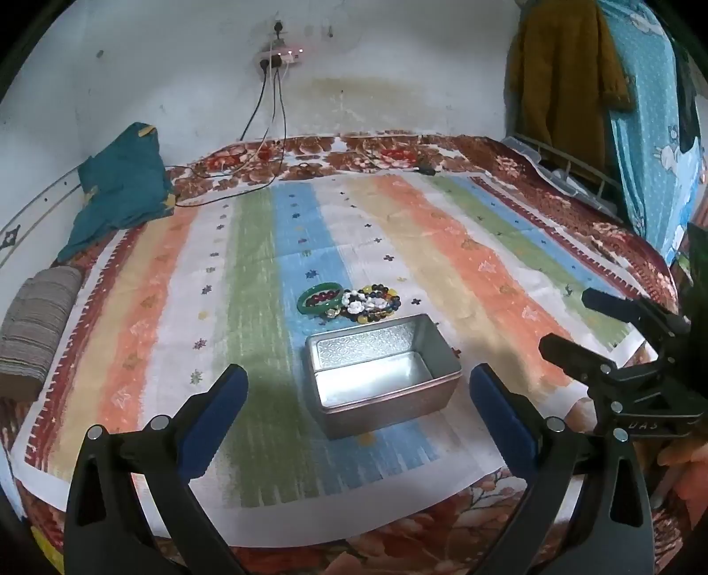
camera distance: the spot at pixel (527, 221) less than the spot at pixel (161, 390)? (yes/no)
=> No
camera distance: the spot at pixel (373, 121) less than the spot at pixel (301, 249)? (yes/no)
=> No
camera distance: the spot at pixel (550, 203) less than the spot at pixel (445, 364)? (yes/no)
=> No
